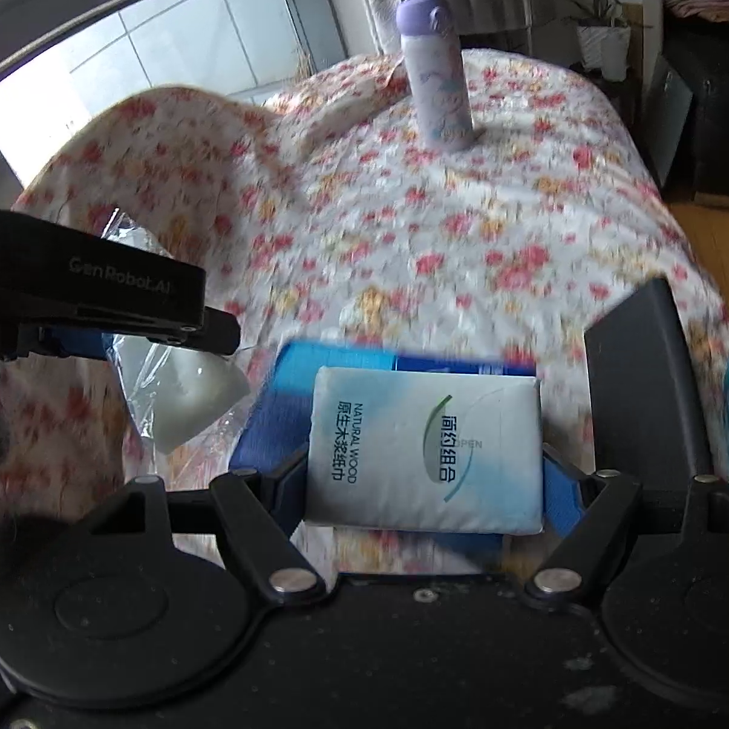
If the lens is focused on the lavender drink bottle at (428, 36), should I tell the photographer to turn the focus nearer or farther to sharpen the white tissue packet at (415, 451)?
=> nearer
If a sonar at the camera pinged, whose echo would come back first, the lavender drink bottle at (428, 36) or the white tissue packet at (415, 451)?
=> the white tissue packet
